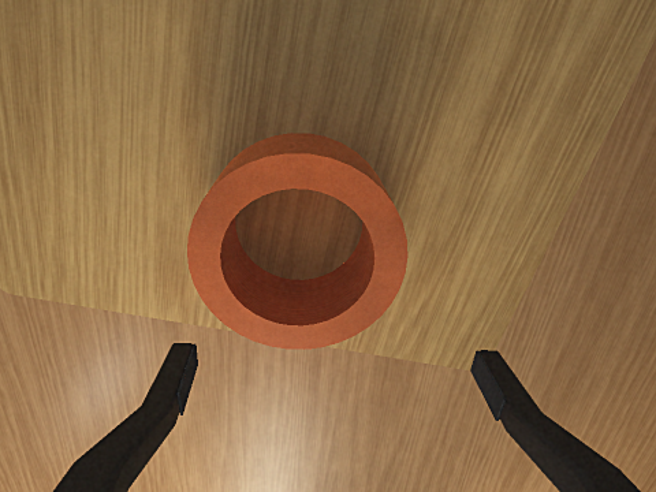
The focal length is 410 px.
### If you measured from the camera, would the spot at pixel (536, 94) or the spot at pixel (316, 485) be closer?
The spot at pixel (536, 94).

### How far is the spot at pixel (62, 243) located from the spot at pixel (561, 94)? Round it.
29 centimetres.

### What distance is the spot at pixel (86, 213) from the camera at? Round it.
24 centimetres.

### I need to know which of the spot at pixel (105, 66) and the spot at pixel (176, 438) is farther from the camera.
The spot at pixel (176, 438).

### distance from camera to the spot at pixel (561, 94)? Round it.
22 centimetres.

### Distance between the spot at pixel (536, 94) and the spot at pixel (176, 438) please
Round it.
34 centimetres.

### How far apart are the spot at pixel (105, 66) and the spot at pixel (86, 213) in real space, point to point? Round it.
8 centimetres.

